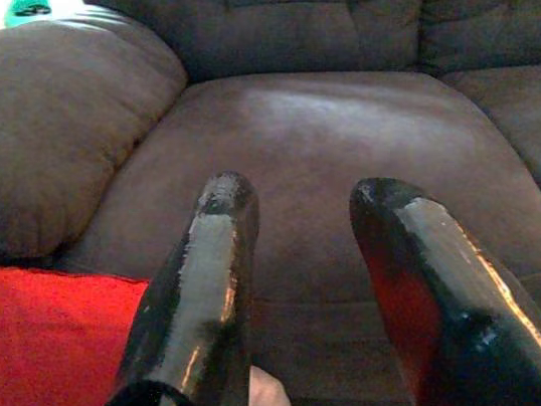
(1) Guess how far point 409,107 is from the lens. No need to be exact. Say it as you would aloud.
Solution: Twenty-two inches.
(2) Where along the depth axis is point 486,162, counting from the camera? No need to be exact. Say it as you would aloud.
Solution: Eighteen inches.
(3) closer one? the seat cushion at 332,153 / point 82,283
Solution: Point 82,283.
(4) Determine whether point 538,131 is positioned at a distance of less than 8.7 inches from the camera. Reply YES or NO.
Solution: NO.
